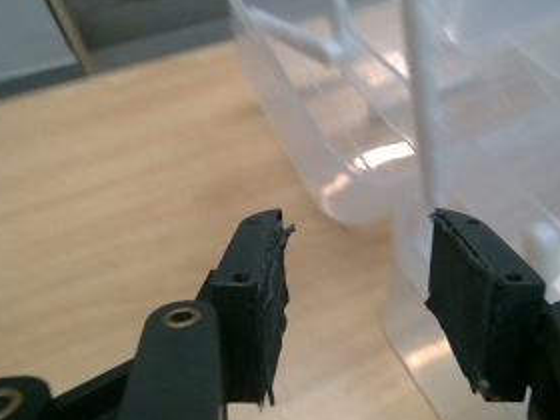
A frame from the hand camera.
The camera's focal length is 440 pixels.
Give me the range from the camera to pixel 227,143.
36.3 centimetres

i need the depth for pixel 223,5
162.4 centimetres

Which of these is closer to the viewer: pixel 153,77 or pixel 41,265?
Pixel 41,265

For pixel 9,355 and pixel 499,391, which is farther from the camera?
Pixel 9,355

